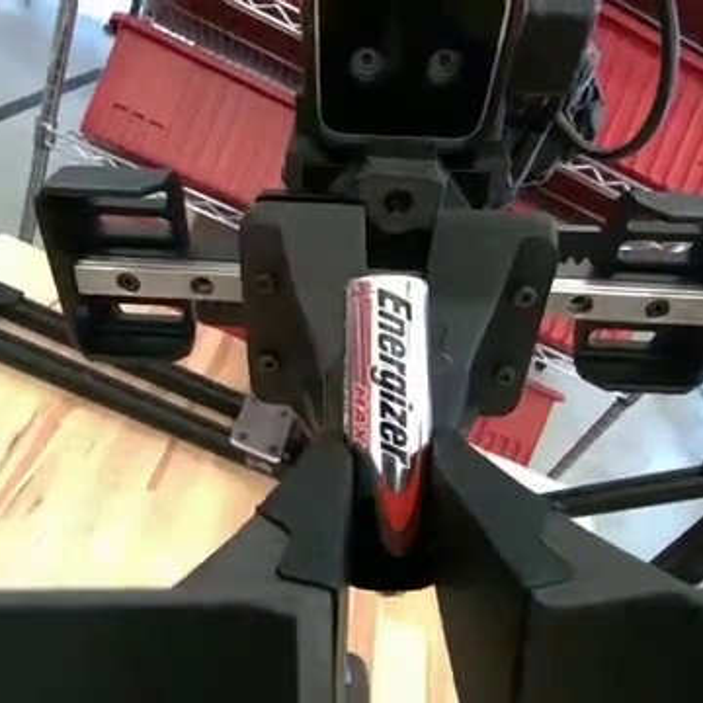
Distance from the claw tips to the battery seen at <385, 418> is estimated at 1.7 centimeters.
